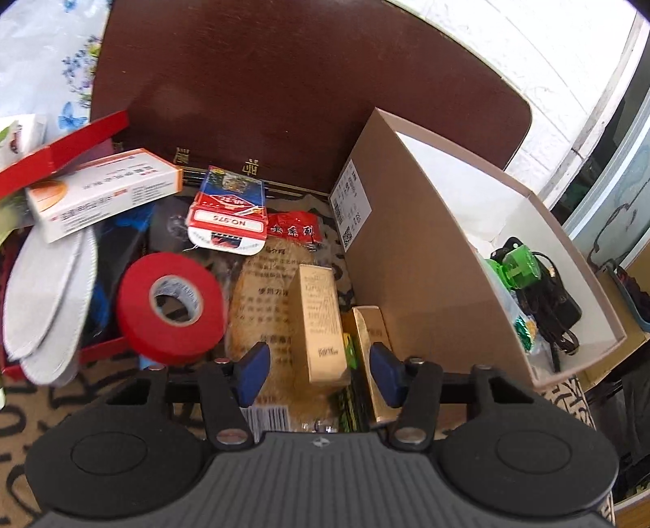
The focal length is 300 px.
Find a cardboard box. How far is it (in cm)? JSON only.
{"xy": [317, 334], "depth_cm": 16.7}
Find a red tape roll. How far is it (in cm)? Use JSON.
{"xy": [161, 340], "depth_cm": 14.5}
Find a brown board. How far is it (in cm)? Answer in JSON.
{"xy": [280, 83], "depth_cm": 23.1}
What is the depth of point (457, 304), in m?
0.144
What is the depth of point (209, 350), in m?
0.165
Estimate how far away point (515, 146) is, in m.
0.309
